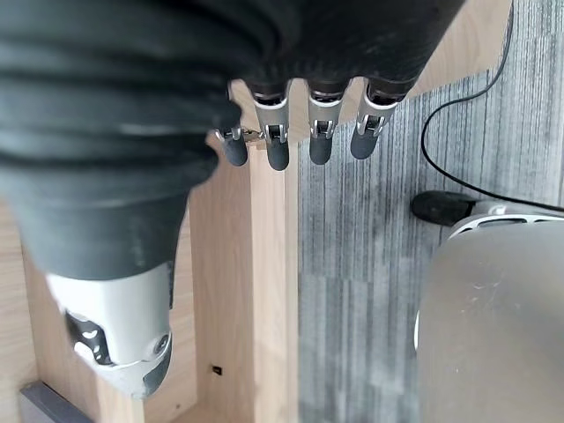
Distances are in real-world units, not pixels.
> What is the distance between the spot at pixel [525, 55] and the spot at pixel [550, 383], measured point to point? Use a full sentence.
As the crow flies, the spot at pixel [525, 55] to the spot at pixel [550, 383] is 60.5 centimetres.
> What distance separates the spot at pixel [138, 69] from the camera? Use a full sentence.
The image puts the spot at pixel [138, 69] at a depth of 4.0 centimetres.
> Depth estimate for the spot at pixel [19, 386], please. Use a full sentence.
From where the picture was taken, the spot at pixel [19, 386] is about 53.2 centimetres away.
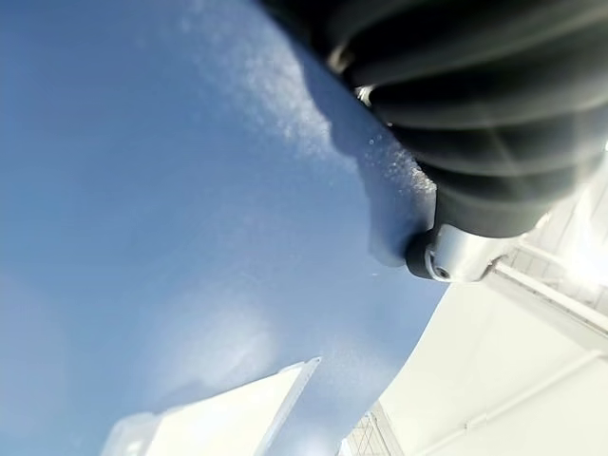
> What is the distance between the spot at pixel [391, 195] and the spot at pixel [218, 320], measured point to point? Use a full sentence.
As the crow flies, the spot at pixel [391, 195] to the spot at pixel [218, 320] is 6.4 centimetres.
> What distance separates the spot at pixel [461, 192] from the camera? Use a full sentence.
The image puts the spot at pixel [461, 192] at a depth of 7.1 centimetres.
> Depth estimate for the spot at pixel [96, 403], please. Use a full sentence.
From where the picture was taken, the spot at pixel [96, 403] is about 7.3 centimetres away.
